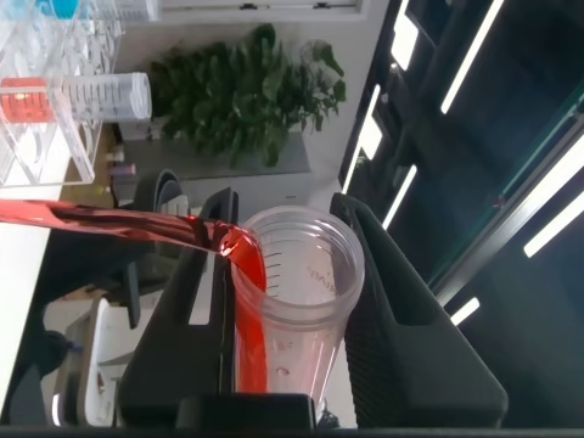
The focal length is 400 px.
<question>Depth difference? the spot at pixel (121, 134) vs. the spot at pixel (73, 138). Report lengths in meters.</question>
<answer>Roughly 3.05 m.</answer>
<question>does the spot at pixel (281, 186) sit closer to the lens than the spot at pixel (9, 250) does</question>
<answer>No.</answer>
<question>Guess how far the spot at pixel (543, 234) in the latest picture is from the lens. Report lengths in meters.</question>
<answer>Roughly 3.10 m.</answer>
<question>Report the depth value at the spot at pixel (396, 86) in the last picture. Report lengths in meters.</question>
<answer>Roughly 4.46 m.</answer>
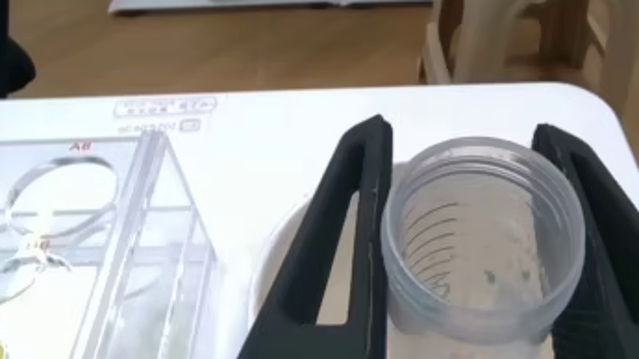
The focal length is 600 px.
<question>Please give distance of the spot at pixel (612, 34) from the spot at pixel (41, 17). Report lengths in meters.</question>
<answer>Roughly 1.40 m.</answer>
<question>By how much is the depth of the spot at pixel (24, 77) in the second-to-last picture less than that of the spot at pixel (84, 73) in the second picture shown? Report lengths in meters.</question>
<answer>1.22 m.</answer>
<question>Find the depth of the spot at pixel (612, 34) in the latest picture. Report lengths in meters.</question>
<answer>Roughly 0.97 m.</answer>
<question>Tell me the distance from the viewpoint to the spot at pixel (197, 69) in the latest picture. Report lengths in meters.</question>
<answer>Roughly 1.48 m.</answer>
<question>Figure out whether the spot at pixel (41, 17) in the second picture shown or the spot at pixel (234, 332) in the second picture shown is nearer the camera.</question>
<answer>The spot at pixel (234, 332) in the second picture shown.</answer>
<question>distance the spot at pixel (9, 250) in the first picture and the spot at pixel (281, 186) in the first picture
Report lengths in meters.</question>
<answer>Roughly 3.20 m.</answer>
